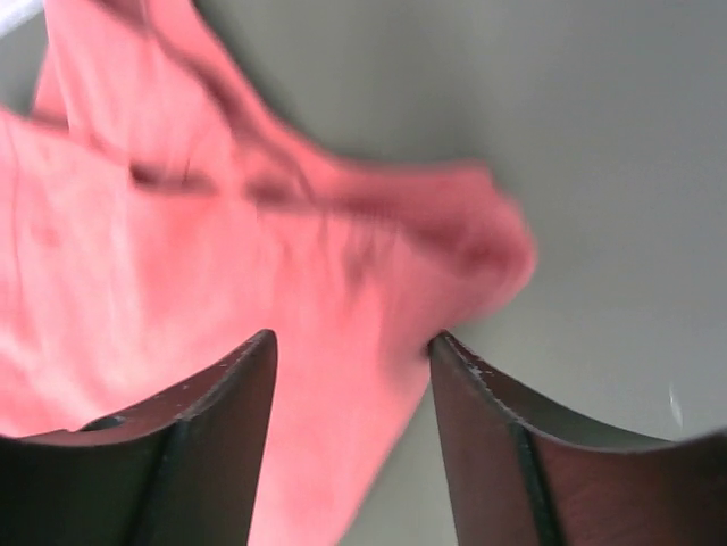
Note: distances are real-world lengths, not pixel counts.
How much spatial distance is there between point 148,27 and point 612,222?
0.199 metres

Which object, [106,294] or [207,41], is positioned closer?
[207,41]

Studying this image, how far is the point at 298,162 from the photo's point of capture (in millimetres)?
176

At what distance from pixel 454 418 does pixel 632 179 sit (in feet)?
0.344

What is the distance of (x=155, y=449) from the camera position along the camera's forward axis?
6.1cm

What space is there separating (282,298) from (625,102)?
144mm

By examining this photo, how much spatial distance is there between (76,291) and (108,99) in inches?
3.93

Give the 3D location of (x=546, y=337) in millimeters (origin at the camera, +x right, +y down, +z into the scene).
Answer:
(72, 24, 173)

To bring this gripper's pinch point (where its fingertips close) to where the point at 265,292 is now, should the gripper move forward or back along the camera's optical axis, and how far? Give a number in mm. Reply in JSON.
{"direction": "forward", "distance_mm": 40}

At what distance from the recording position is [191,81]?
7.09 inches

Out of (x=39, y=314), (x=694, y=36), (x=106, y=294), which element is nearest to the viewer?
(x=694, y=36)

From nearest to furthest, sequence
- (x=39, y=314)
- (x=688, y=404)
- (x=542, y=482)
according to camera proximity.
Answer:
(x=542, y=482), (x=688, y=404), (x=39, y=314)

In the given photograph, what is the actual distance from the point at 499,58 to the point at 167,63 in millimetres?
132

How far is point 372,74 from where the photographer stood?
6.64 inches

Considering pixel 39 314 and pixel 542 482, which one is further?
pixel 39 314

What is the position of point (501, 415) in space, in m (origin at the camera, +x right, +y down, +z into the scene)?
(0.025, 0.025, 0.081)

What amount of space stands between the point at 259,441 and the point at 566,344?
0.119 metres

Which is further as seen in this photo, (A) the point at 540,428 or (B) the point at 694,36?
(B) the point at 694,36

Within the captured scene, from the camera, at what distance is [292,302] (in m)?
0.185

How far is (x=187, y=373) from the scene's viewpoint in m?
0.214

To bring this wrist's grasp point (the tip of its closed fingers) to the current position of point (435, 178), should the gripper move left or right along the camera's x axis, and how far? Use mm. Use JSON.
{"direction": "right", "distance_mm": 30}

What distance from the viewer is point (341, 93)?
6.84 inches

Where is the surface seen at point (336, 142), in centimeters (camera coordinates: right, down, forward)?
(-1.1, -5.4, 17.9)

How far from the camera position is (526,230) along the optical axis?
164mm

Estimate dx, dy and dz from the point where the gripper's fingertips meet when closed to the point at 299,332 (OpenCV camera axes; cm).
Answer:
(-2.3, 0.3, 3.8)

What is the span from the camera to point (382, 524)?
21.6cm

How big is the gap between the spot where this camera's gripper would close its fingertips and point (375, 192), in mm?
56
